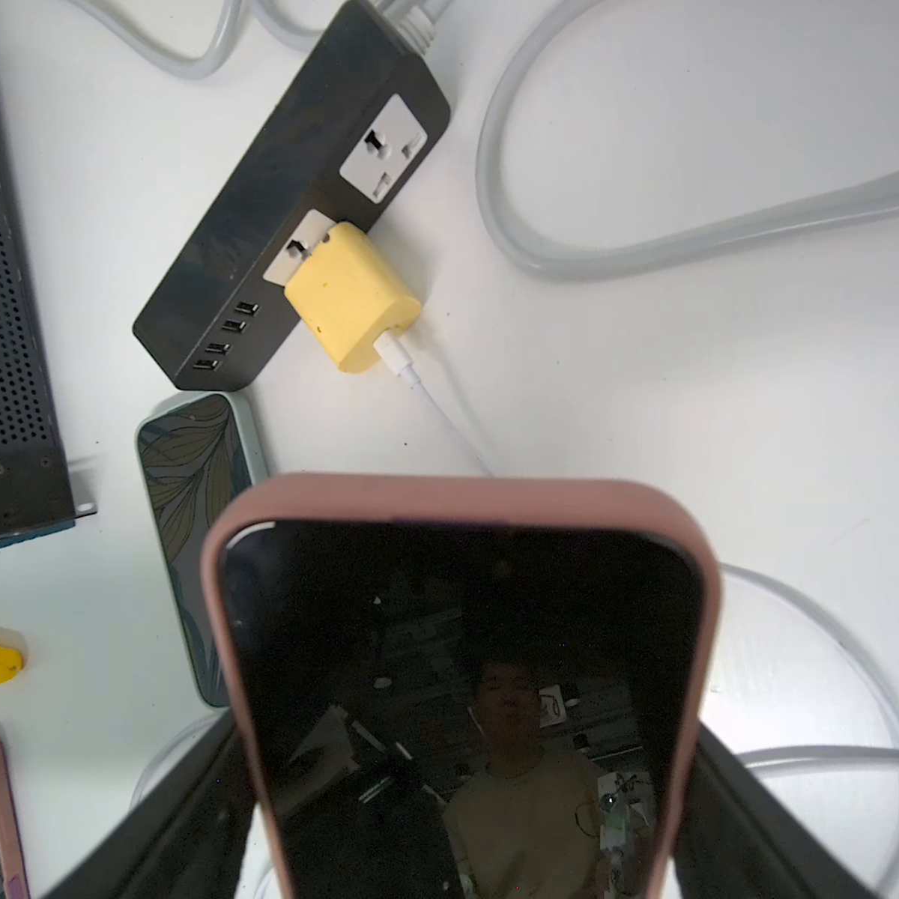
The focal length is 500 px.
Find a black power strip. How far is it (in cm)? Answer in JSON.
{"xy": [350, 132], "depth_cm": 18.2}
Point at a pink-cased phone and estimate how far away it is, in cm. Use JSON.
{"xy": [291, 497], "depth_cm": 7.0}
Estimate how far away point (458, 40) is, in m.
0.213
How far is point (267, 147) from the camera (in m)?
0.190
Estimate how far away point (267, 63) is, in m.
0.244
